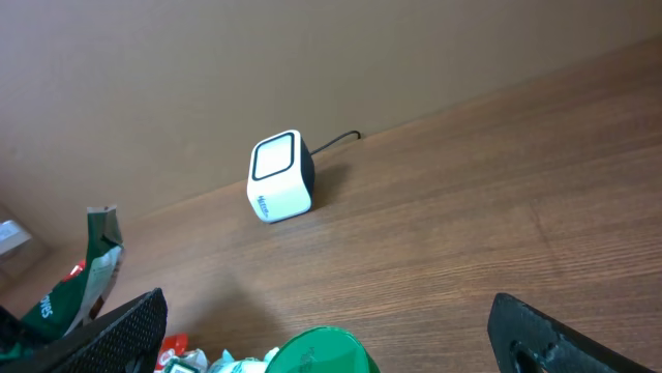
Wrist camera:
[request] To slide the package seen at (67, 309) until it touches the green lid seen at (325, 350), which way, right or left, must the package seen at (67, 309) be pushed as seen in the image?
[reply] right
[request] Counting items across the picture from one side, which side, right or left, should you count from for the package seen at (67, 309) to be counted after the green lid seen at (325, 350)?
[reply] right
